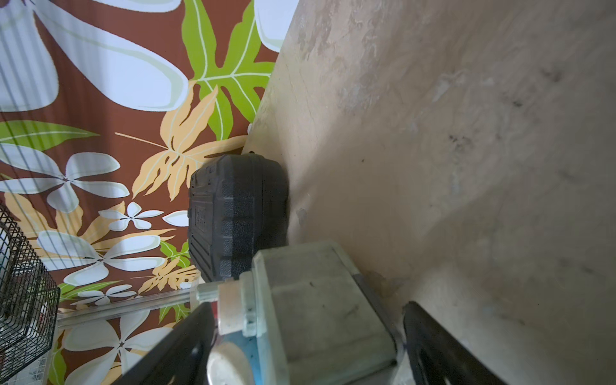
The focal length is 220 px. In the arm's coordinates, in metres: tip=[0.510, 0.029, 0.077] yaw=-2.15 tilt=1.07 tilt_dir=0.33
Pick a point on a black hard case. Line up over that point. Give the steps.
Black hard case: pixel (233, 213)
Spot straight below the gripper: (392, 289)
Error right in the image ≈ -0.115 m
Error up in the image ≈ 0.042 m
Image right, in the arm's axes = (cos(yaw), sin(yaw)) = (cos(-2.15), sin(-2.15)) = (-0.547, -0.837)
Image up, in the arm's axes = (-sin(yaw), cos(yaw)) = (0.837, -0.547)
Move = error right × image right + error up × image up = -0.115 × (-0.547, -0.837) + 0.042 × (0.837, -0.547) = (0.098, 0.073) m
New position = tip + move = (0.510, 0.029) + (0.098, 0.073) = (0.608, 0.102) m
Length of the move = √(0.098² + 0.073²) = 0.122 m
Lined up already (within 0.02 m)? 0.122 ≥ 0.02, so no
